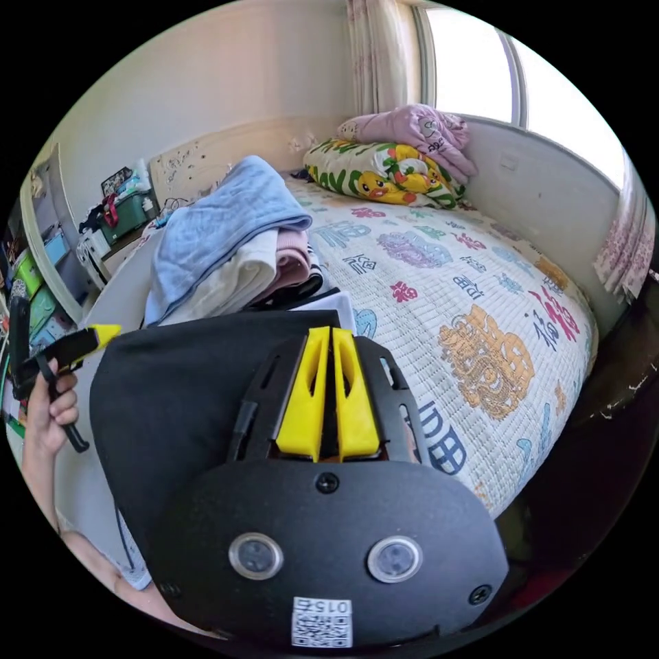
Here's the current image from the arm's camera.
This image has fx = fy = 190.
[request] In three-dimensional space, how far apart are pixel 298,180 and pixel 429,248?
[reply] 225.7 centimeters.
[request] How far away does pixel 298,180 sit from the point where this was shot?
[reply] 204.8 centimeters.
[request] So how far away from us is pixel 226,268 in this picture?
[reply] 33.0 centimeters.
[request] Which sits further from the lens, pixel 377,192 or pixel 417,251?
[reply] Pixel 377,192.
